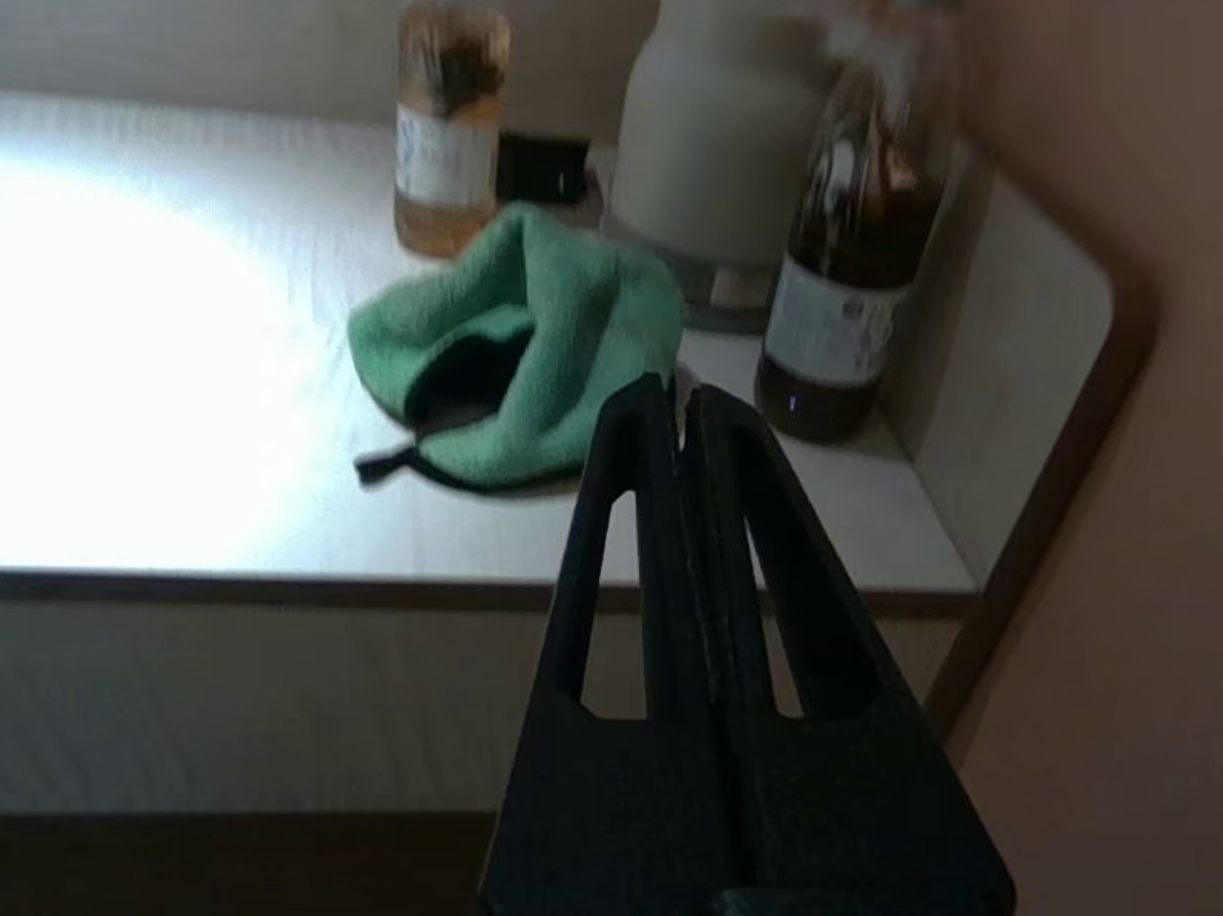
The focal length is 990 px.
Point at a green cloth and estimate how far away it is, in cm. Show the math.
Pixel: (534, 327)
Edge pixels: (409, 427), (659, 261)
Span in the image = √((659 - 409)² + (427 - 261)²) = 300 px
Physical span ≈ 14.8 cm
Depth = focal length · physical span / span in the image = 990 · 14.8 / 300 = 48.8 cm
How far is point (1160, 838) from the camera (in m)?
0.37
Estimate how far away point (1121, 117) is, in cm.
38.6
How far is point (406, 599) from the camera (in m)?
0.41
